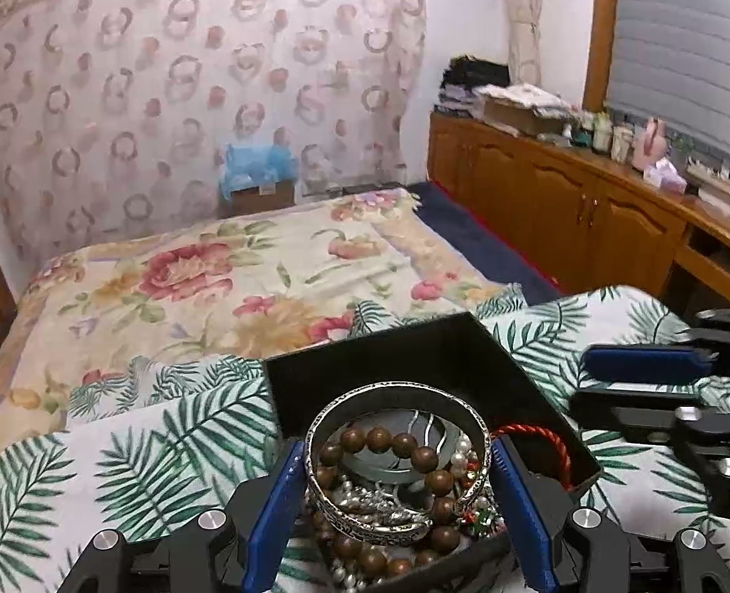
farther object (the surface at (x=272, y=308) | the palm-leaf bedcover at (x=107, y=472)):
The surface at (x=272, y=308)
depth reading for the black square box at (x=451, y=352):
9.3 inches
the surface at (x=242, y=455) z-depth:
8.3 inches
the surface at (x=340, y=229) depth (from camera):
45.3 inches
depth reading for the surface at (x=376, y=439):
7.2 inches
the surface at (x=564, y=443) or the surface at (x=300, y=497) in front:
The surface at (x=300, y=497)
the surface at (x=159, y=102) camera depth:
57.7 inches
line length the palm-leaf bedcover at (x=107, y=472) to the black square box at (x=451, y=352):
9.5 inches
